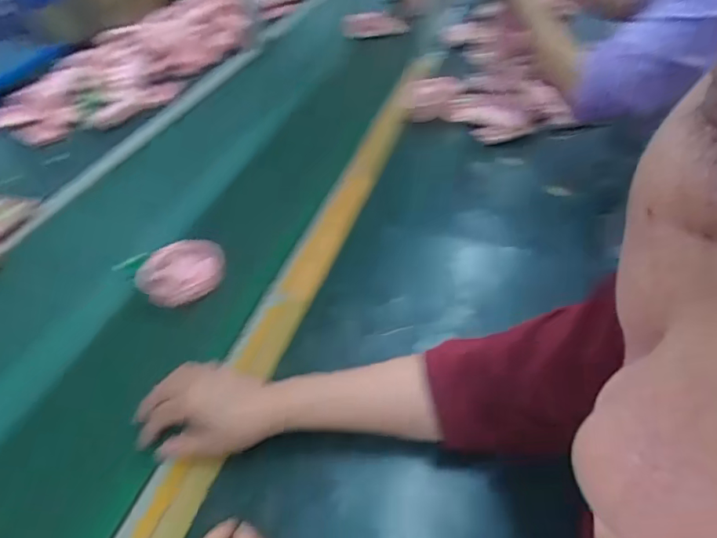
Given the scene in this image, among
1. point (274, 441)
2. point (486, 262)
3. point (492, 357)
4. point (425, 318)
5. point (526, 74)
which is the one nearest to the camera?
point (492, 357)

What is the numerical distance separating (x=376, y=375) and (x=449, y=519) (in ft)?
0.460

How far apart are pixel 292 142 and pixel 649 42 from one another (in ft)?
2.077

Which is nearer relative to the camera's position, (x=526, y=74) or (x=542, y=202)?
(x=542, y=202)

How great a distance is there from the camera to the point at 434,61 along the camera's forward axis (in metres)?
1.109

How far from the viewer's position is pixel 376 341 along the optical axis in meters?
0.586

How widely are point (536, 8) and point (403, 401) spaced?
0.996 meters

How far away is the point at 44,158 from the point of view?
3.169 feet

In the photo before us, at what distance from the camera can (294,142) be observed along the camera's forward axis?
104.9cm

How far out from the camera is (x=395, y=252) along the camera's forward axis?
2.250ft

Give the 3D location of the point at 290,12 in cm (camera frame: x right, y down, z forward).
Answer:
(-19.9, -75.3, 152.3)

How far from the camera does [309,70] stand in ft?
4.001

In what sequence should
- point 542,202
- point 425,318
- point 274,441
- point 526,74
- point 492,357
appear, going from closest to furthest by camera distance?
point 492,357 < point 274,441 < point 425,318 < point 542,202 < point 526,74

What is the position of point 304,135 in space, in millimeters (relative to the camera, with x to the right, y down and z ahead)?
(-108, -268, 1039)

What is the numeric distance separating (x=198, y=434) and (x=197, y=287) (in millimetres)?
212

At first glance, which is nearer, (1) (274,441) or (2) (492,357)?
(2) (492,357)

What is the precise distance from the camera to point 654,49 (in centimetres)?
68.9

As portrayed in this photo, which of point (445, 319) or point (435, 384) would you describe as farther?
point (445, 319)

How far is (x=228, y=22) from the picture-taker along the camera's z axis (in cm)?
142.7

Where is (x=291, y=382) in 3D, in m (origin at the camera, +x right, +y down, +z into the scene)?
(-0.064, 0.109, 0.498)

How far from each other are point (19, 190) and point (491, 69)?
94.6 centimetres

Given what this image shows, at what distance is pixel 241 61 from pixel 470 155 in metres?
0.622

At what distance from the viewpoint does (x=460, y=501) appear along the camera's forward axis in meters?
0.456
